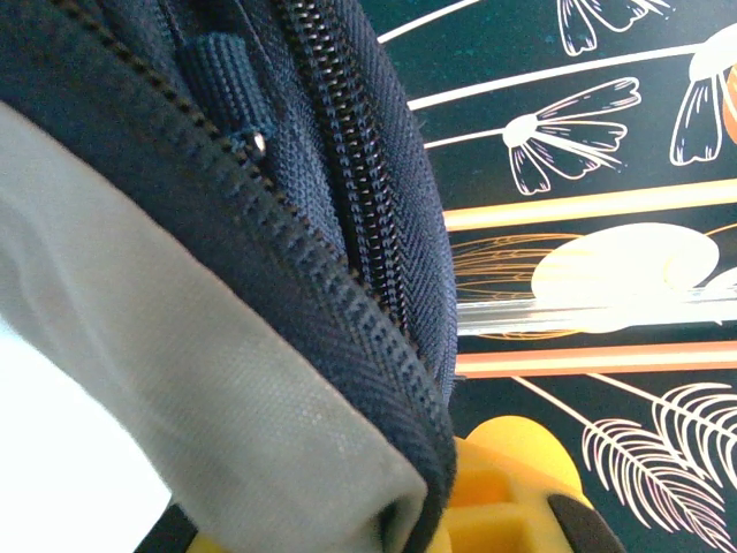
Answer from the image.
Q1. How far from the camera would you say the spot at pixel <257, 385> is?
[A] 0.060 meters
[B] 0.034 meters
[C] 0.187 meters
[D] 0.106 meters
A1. [A] 0.060 meters

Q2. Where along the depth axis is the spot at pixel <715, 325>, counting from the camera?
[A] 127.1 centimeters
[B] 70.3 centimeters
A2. [B] 70.3 centimeters

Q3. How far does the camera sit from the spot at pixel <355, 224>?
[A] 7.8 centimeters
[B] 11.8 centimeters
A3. [A] 7.8 centimeters

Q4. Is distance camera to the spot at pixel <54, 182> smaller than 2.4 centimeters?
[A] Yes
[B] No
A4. [B] No

